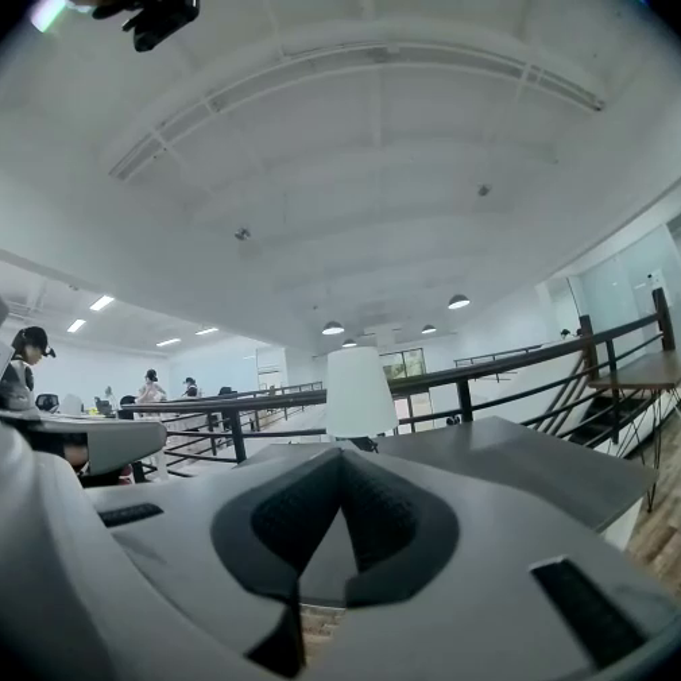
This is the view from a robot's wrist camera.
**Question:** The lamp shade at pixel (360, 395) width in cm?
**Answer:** 12.6

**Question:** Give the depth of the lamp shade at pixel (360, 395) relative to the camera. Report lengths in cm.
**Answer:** 38.4

